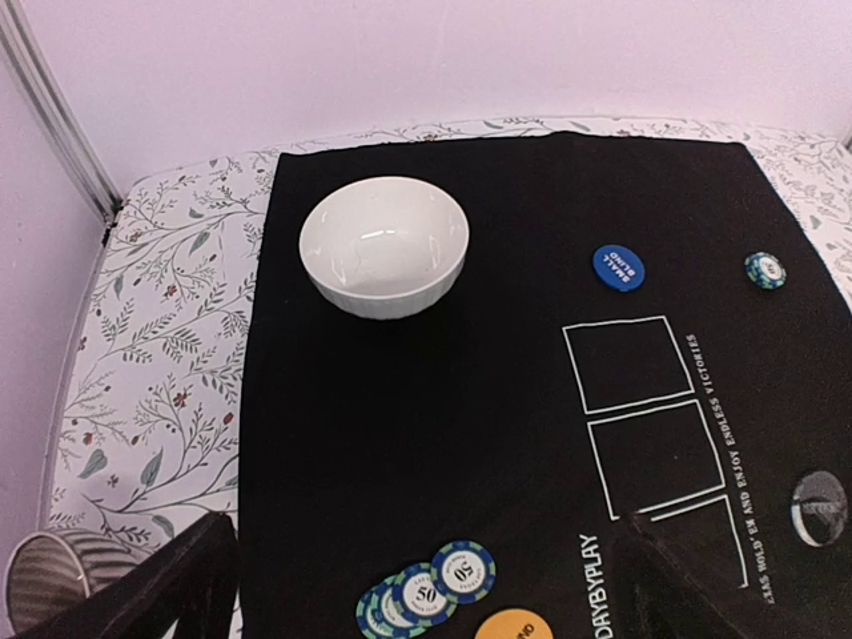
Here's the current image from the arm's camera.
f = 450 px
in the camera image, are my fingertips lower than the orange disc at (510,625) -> no
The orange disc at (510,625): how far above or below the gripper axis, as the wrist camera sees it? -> down by 17.7 cm
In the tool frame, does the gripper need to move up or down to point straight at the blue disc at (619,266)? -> down
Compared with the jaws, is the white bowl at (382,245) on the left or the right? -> left
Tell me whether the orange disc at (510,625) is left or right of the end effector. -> right
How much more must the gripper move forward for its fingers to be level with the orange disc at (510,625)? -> 6.0 cm
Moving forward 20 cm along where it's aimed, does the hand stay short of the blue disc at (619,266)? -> yes
